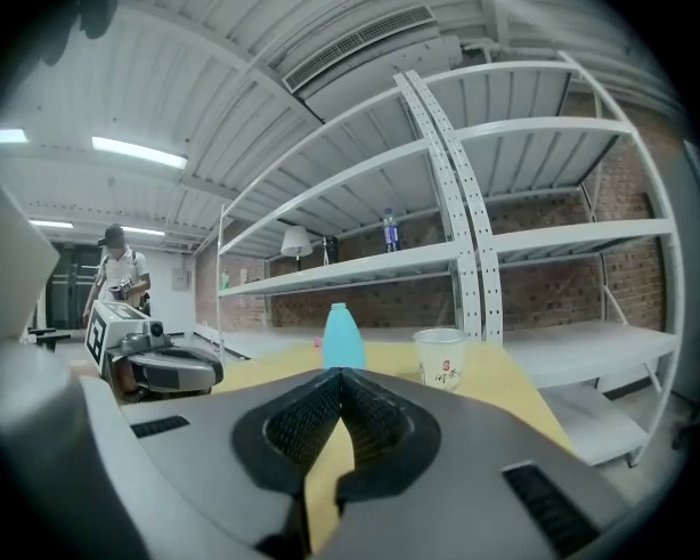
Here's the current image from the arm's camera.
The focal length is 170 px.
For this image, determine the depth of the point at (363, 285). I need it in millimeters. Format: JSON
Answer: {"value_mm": 1365}
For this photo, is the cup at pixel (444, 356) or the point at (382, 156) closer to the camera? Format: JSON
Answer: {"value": "cup at pixel (444, 356)"}
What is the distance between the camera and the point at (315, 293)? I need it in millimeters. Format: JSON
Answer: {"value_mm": 1623}
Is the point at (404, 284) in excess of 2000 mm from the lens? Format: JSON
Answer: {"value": false}
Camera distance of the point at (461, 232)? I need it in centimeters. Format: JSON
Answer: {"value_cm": 46.4}
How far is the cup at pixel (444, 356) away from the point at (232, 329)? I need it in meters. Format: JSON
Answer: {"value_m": 3.360}
